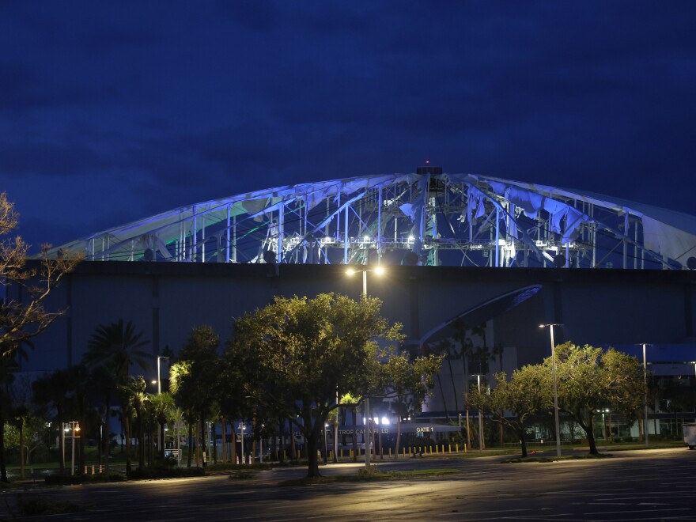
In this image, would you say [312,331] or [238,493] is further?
[312,331]

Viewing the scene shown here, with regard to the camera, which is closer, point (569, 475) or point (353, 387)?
point (569, 475)

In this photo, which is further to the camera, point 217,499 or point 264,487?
point 264,487

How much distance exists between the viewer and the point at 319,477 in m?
48.2

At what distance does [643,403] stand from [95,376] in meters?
42.2

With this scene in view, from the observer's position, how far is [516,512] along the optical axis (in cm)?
2453

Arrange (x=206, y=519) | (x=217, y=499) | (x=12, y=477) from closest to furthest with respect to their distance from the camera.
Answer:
(x=206, y=519) < (x=217, y=499) < (x=12, y=477)

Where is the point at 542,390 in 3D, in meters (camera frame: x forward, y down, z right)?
(72.06, 9.43, 14.15)

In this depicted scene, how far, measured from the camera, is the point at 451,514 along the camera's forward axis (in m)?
24.5

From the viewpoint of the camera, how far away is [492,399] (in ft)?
239

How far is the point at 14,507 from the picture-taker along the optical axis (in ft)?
121

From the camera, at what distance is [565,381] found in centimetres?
7194

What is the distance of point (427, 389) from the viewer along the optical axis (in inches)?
2151

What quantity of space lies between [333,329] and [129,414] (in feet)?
85.2

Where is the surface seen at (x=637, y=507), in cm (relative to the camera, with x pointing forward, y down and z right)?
(2453, 611, 719)

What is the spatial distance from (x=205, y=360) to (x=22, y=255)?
2078cm

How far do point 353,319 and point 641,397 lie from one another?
1392 inches

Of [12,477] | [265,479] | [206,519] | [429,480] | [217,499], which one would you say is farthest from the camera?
[12,477]

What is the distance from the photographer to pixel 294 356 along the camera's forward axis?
160 ft

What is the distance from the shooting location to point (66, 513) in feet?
105

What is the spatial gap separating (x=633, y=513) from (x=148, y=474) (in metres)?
44.1

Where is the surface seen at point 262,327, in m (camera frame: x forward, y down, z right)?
(50.12, 3.39, -4.35)

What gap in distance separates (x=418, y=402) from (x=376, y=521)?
1212 inches
